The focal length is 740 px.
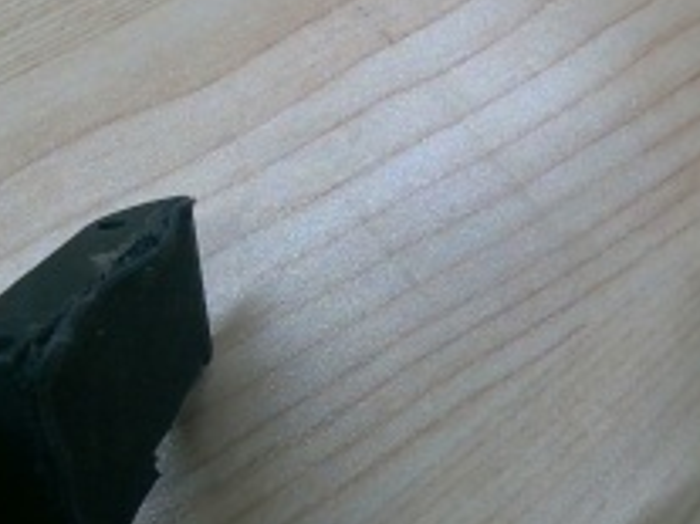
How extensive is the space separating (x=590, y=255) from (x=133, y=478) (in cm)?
6.5

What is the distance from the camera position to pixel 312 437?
9.7 centimetres

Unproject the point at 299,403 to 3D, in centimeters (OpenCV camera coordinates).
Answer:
(-0.6, 1.9, 9.9)

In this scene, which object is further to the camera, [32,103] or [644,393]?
[32,103]

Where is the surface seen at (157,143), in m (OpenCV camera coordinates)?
(-0.029, -0.018, 0.118)

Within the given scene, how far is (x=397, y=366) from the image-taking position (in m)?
0.099

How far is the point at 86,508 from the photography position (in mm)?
69

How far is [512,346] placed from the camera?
0.323 feet

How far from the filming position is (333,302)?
0.341ft

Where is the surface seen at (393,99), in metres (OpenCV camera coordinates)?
(0.007, -0.026, 0.116)

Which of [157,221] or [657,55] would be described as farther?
[657,55]

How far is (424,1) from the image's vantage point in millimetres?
124

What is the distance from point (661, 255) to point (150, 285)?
6.8cm

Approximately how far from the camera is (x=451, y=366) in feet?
0.323

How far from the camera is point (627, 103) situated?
11.1 centimetres

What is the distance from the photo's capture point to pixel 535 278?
0.102m

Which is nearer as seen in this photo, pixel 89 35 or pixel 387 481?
pixel 387 481

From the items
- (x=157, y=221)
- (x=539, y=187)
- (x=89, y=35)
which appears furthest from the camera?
(x=89, y=35)

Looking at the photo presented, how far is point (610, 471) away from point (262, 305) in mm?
52

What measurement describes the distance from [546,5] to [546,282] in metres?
0.051

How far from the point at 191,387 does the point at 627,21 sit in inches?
3.51

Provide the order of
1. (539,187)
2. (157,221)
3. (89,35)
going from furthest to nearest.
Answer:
(89,35) > (539,187) > (157,221)
